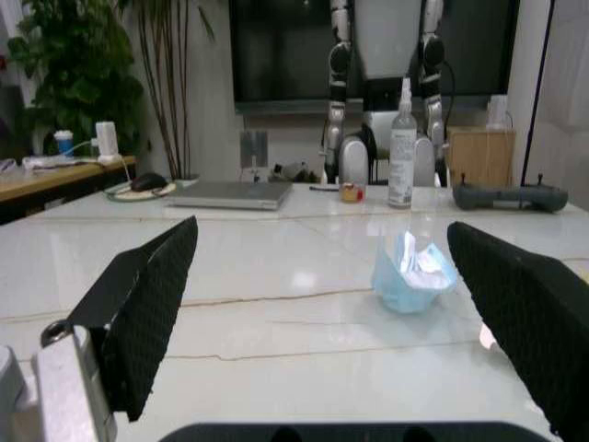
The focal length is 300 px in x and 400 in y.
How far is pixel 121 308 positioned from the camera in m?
0.075

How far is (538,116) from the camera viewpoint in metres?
1.730

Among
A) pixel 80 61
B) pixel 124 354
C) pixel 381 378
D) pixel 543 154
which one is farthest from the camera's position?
pixel 80 61

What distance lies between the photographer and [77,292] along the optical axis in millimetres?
434

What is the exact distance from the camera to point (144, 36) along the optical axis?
90.20 inches

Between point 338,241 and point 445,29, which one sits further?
point 445,29

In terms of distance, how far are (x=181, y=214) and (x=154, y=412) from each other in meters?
0.497

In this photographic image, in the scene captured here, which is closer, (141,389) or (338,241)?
(141,389)

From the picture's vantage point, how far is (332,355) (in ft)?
1.024

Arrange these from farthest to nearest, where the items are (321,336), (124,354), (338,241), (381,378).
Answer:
(338,241)
(321,336)
(381,378)
(124,354)

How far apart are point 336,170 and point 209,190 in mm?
468

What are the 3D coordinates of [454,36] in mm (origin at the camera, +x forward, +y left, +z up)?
(1973, -1091, 936)

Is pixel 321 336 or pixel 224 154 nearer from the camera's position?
pixel 321 336

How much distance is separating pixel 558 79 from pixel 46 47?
3351mm

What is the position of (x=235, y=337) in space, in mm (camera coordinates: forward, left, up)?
(342, 64, -98)

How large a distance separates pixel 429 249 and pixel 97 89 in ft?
8.798

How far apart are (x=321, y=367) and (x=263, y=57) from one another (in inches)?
91.05

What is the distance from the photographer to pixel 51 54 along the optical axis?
2209mm

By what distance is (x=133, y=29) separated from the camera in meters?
2.518

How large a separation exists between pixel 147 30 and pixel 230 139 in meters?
0.913

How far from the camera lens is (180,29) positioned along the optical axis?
246.6cm

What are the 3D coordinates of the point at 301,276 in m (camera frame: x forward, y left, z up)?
(0.450, -0.016, -0.060)

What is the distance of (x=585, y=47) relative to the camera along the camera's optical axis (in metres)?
1.383
